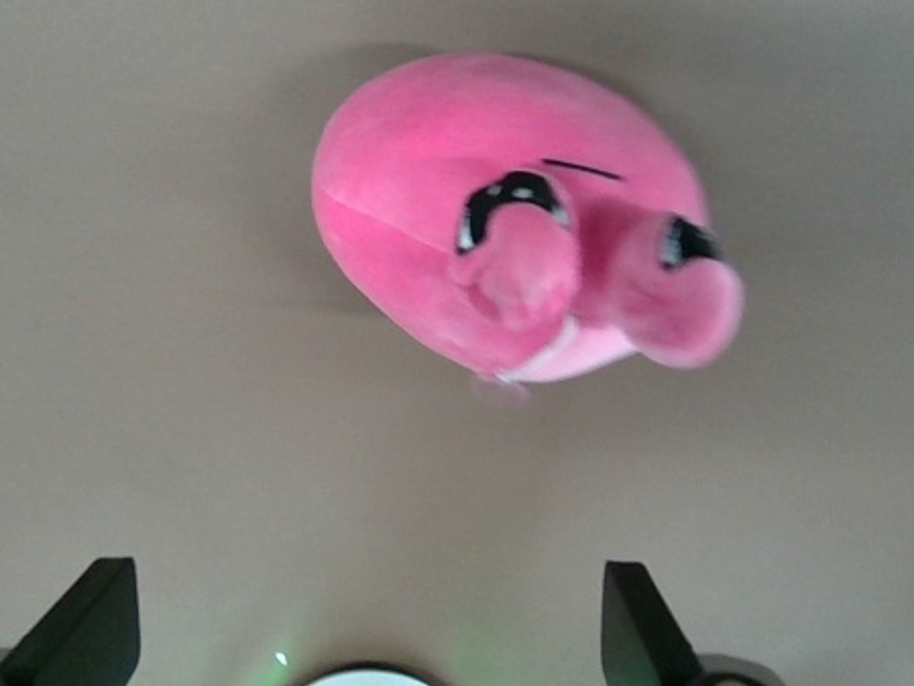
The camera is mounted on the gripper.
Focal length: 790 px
Q1. Tell me the up/down offset of the pink toy relative to the end effector's line of sight in the wrist image. A rough figure will do.
A1. 9 cm up

Q2. Would you say the pink toy is left or right of the gripper?
A2. right

Q3. How far ahead, along the approach direction, is the pink toy from the gripper fingers? A rough figure will do.
A3. 12 cm

